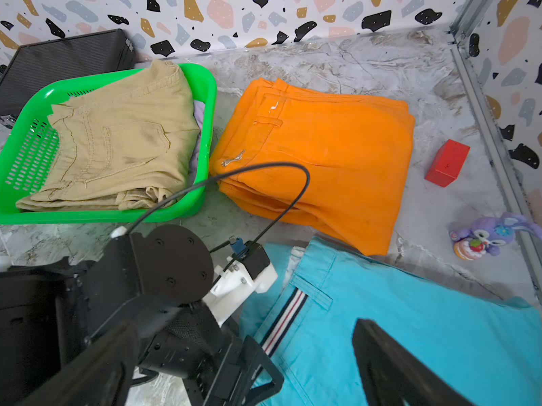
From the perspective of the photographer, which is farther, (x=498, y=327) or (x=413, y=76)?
(x=413, y=76)

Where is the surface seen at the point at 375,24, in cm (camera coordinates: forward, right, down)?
(51.4, 22.1, -35.9)

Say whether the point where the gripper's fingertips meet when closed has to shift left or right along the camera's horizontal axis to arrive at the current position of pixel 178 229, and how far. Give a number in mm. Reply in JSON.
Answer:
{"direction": "left", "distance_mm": 58}

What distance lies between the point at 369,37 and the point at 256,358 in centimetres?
58.7

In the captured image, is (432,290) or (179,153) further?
(179,153)

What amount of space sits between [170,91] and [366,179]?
34.8cm

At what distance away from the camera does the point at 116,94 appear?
15.27 inches

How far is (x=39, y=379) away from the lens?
0.376ft

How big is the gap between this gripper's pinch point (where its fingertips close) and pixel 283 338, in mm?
217

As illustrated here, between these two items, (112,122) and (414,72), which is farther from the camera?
(414,72)

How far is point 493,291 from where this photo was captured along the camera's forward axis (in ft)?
1.048

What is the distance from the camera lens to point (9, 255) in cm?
38.1

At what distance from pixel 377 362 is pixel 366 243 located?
240 millimetres

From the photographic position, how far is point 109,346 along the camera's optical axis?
7.3 cm

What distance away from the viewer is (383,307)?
0.286 m

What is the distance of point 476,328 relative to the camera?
27.4 centimetres

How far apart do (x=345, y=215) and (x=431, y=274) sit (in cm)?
13.7

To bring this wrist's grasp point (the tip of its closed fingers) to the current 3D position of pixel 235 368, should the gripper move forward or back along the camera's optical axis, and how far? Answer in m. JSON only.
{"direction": "forward", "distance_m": 0.111}

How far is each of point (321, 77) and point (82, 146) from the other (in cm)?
47.9

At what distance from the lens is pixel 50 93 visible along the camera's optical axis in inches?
15.41

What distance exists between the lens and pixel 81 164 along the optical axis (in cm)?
37.6

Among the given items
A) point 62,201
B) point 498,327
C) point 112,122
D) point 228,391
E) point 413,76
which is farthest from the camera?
point 413,76

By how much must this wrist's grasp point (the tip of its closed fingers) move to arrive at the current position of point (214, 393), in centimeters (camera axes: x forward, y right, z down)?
(9.7, -4.0, 10.2)

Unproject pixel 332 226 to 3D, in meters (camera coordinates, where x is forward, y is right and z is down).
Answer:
(0.316, 0.081, 0.029)

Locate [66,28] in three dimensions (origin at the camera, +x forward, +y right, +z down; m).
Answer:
(0.500, -0.497, -0.396)

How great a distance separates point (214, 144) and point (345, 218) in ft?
0.887

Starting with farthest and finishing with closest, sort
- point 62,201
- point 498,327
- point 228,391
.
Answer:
point 62,201
point 498,327
point 228,391
